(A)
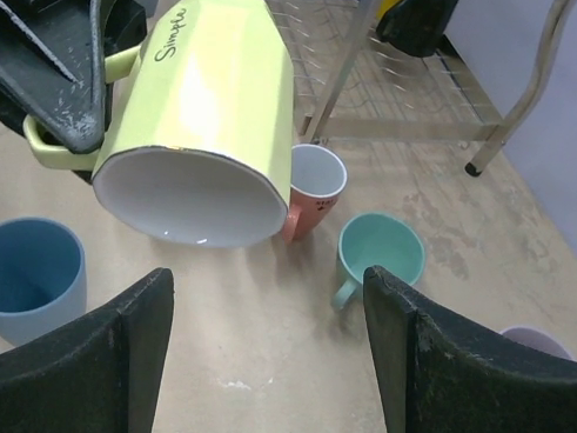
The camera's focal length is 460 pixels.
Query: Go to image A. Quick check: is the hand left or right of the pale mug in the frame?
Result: right
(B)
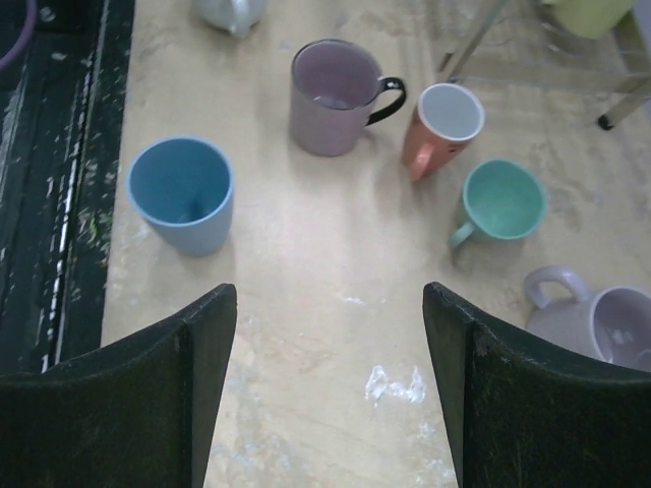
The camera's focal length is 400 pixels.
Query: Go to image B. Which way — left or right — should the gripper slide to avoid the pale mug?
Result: left
